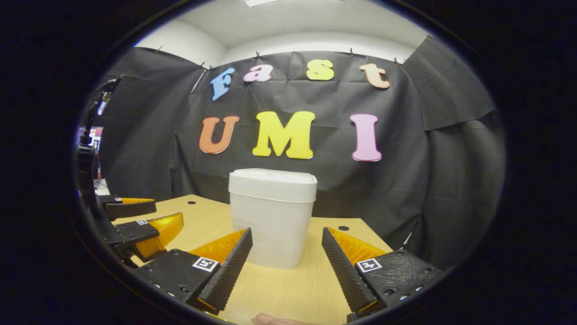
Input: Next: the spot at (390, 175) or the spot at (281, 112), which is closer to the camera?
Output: The spot at (390, 175) is the nearer one.
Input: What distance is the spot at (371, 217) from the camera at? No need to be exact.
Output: It's about 69 cm away.
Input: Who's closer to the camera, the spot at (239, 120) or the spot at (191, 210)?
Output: The spot at (191, 210) is closer to the camera.
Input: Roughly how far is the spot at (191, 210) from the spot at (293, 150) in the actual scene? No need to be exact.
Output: Around 68 cm, point to point.
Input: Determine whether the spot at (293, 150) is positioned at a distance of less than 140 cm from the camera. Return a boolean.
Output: true
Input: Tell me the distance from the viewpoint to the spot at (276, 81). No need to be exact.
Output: I'd say 80 cm.
